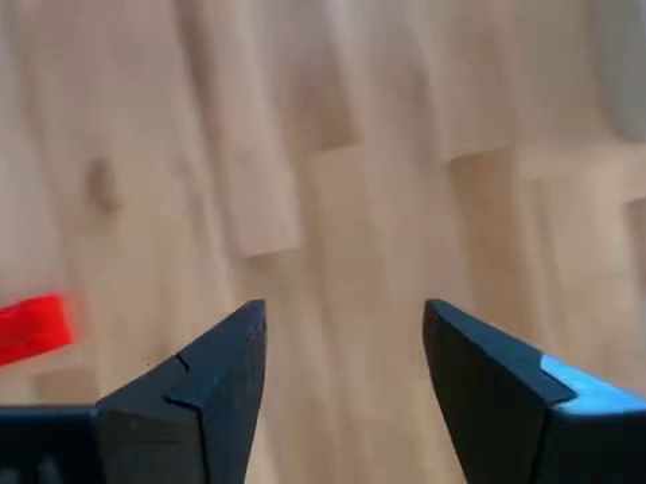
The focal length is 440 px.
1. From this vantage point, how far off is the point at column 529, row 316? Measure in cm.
24.9 cm, roughly.
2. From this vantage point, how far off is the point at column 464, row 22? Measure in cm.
24.3 cm, roughly.
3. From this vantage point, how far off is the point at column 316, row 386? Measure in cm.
25.0 cm, roughly.
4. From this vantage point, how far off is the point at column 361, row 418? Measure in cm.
25.1 cm, roughly.
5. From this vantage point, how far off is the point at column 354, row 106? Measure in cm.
24.4 cm, roughly.
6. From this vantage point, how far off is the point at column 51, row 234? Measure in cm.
24.6 cm, roughly.
